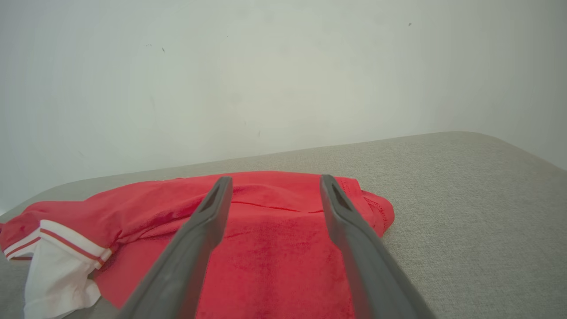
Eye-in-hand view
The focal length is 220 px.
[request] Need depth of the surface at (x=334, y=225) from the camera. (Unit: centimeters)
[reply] ~8.7 cm.
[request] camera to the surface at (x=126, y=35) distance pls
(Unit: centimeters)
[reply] ~52.1 cm.
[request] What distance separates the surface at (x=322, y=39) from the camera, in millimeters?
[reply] ~501 mm.
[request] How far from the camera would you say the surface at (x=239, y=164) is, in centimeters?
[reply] ~42.6 cm.
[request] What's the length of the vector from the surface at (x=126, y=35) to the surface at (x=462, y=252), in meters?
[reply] ~0.765 m.
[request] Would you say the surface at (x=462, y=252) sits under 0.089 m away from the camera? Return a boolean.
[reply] False
